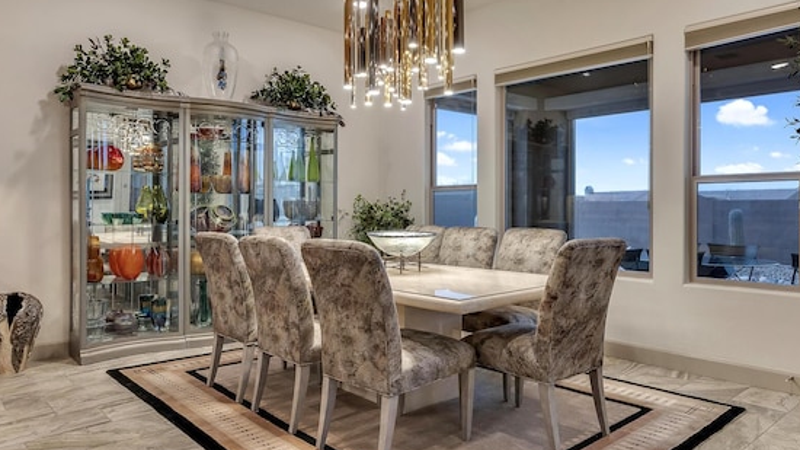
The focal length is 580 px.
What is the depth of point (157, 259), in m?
4.430
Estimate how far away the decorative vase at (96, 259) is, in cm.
414.1
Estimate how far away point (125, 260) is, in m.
4.312
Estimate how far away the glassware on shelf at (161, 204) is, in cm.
444.1
